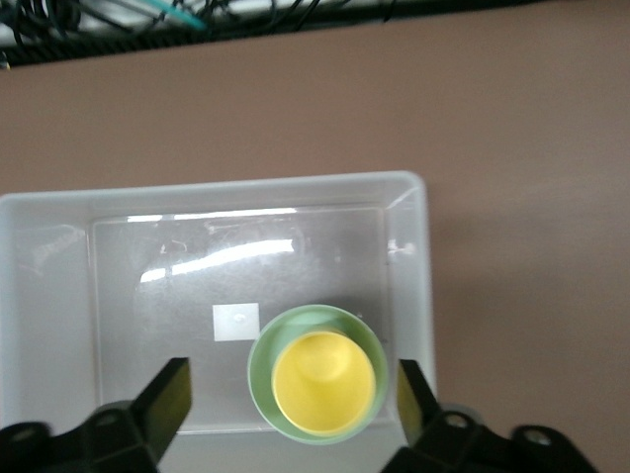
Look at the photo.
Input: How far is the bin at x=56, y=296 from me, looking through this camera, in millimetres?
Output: 339 mm.
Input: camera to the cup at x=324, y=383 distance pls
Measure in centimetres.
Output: 32.0 cm.
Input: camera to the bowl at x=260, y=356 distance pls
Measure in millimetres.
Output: 323 mm.
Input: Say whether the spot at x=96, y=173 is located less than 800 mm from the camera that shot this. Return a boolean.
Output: True
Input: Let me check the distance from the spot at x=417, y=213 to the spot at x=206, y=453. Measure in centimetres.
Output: 30.7 cm.
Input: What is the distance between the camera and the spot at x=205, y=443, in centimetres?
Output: 37.1 cm.
